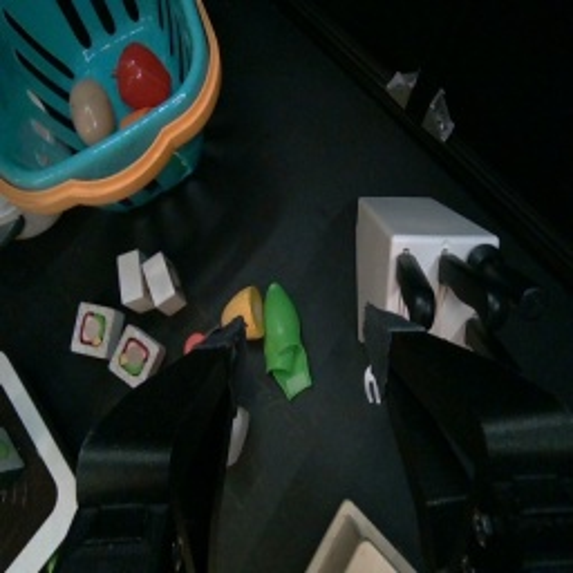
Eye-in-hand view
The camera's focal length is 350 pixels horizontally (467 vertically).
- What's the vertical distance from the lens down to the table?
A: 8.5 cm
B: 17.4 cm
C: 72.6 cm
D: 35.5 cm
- D
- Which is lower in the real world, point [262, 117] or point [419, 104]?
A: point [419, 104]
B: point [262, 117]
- B
